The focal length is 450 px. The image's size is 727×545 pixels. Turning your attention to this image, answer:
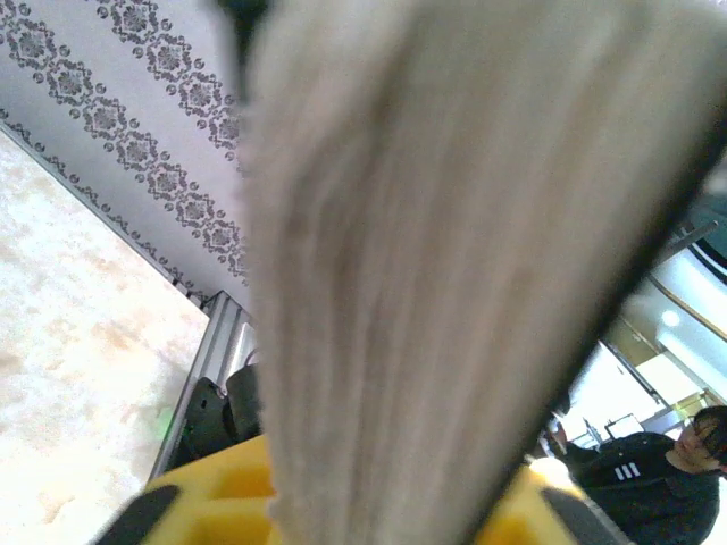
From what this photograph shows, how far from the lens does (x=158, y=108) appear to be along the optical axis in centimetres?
63.9

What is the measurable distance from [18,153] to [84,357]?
0.958 ft

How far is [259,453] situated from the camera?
0.07 metres

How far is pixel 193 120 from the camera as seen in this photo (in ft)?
2.14

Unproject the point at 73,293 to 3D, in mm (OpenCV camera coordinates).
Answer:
(-324, 20, 508)

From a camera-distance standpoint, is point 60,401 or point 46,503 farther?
point 60,401

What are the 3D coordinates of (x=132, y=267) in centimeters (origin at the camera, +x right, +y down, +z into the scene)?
(-31.3, -1.2, 62.3)

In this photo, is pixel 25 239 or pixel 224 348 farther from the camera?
pixel 224 348

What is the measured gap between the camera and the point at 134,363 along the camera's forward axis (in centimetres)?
52.6

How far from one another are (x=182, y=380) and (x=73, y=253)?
0.21m

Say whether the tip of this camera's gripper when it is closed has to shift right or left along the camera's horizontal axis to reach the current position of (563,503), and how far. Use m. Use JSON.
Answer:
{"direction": "right", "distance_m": 0.027}

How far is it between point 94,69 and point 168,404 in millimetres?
466

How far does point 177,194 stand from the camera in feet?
2.30

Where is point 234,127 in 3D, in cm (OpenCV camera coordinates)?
(-18.0, -22.0, 66.0)

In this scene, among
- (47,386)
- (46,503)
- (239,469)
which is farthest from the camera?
(47,386)

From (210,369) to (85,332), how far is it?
189 mm

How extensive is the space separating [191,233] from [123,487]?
414 mm

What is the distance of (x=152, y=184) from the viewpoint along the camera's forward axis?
0.69 metres

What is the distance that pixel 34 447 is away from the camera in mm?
378

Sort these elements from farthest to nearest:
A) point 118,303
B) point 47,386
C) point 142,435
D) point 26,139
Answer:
point 26,139 → point 118,303 → point 142,435 → point 47,386

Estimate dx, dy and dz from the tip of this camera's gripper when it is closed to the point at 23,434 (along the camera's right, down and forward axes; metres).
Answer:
(-0.284, 0.100, 0.283)

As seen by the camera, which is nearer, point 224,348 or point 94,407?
point 94,407

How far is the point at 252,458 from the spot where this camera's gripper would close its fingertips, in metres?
0.03

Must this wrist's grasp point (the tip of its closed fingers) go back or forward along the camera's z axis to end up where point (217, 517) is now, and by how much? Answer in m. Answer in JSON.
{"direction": "back", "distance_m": 0.036}

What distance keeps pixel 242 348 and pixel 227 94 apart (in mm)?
393

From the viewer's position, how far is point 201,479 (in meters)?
0.07

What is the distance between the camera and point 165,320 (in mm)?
618
